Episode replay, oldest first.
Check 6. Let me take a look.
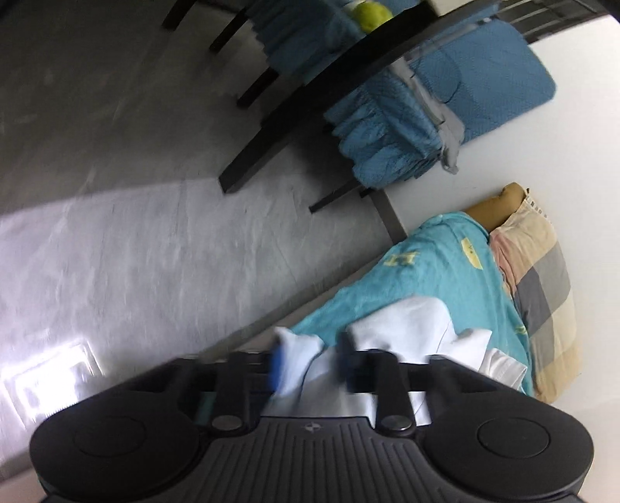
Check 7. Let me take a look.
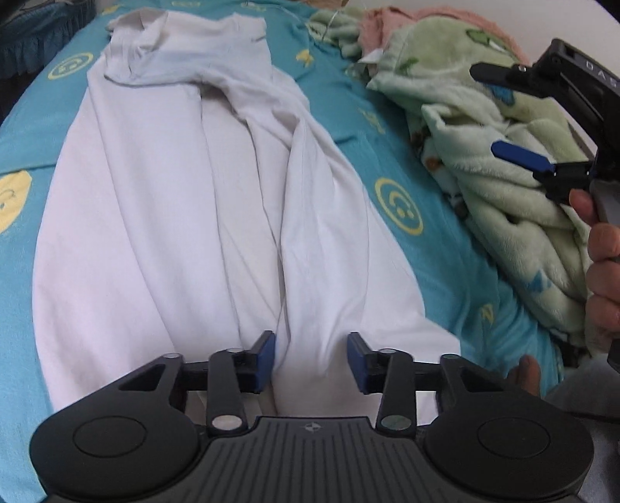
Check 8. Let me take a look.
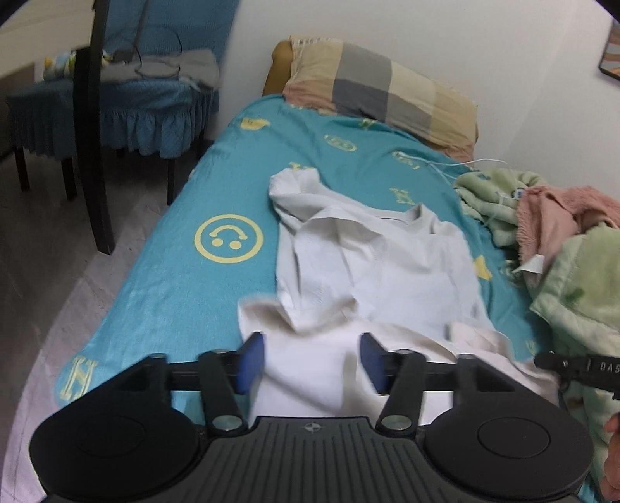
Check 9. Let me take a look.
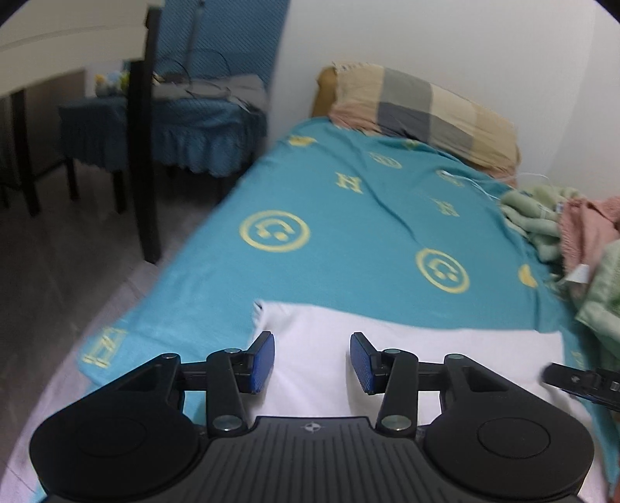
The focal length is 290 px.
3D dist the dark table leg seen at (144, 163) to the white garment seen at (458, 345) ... 709 millimetres
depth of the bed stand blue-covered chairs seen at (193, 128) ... 740 millimetres
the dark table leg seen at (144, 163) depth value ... 571 millimetres
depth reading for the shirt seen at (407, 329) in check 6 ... 178 millimetres
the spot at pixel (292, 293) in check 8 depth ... 247 millimetres
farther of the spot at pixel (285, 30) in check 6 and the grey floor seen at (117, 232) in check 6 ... the spot at pixel (285, 30) in check 6
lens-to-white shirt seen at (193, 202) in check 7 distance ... 166 millimetres
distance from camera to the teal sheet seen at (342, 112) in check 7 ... 351 millimetres
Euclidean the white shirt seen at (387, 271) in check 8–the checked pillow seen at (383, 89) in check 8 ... 721 millimetres
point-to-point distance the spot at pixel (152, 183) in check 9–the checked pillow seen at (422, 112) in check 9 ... 803 millimetres
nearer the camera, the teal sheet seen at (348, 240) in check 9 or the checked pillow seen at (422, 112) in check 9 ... the teal sheet
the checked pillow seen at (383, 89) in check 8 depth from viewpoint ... 740 millimetres
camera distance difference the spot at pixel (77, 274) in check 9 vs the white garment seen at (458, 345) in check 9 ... 455 millimetres
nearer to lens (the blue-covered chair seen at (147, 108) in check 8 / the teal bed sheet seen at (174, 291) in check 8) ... the teal bed sheet
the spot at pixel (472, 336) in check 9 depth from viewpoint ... 208 millimetres
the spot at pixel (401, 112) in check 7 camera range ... 474 millimetres
